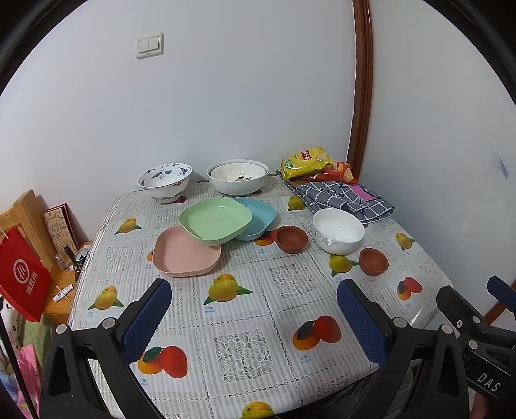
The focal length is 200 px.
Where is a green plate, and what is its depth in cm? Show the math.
Location: (215, 220)
Endpoints: (189, 233), (244, 206)
Size in the image = sqrt((244 - 189)^2 + (233 - 206)^2) = 61 px
True size ≈ 13.6 cm
Distance from the camera = focal length * true size / size in the image = 200 * 13.6 / 61 = 44.6 cm
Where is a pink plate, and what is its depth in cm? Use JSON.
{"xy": [178, 255], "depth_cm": 39.4}
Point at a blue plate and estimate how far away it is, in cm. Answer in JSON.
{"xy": [264, 213], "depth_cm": 50.7}
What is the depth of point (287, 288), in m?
0.342
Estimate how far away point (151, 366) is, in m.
0.211
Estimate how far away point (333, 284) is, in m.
0.346
